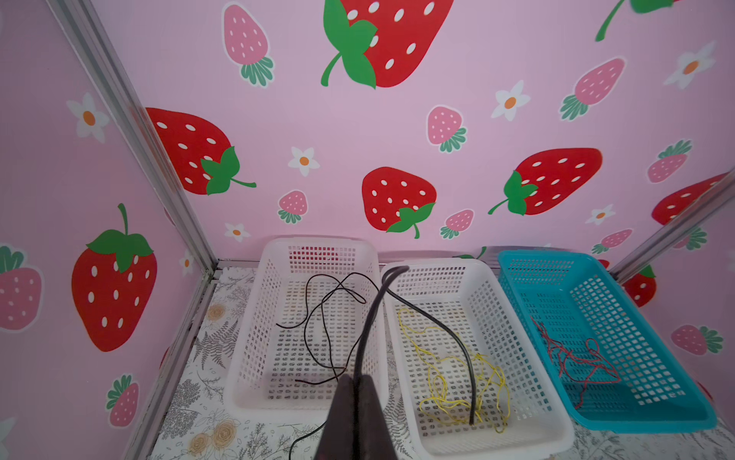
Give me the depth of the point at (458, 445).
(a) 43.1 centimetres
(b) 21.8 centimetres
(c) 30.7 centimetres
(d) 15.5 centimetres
a
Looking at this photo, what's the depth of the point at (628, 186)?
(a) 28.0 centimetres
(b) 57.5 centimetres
b
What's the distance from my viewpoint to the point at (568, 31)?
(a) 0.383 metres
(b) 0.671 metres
a
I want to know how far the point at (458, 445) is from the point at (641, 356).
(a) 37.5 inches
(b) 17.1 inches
b
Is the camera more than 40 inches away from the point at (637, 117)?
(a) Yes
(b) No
b
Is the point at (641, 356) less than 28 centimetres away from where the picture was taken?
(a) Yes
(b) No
b
